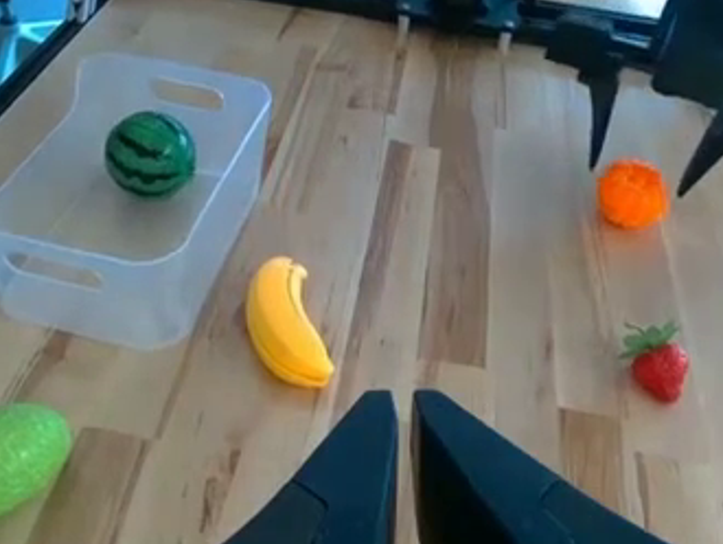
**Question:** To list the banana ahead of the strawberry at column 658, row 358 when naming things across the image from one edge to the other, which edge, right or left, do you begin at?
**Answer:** left

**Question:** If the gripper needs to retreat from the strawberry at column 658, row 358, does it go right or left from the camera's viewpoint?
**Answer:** left

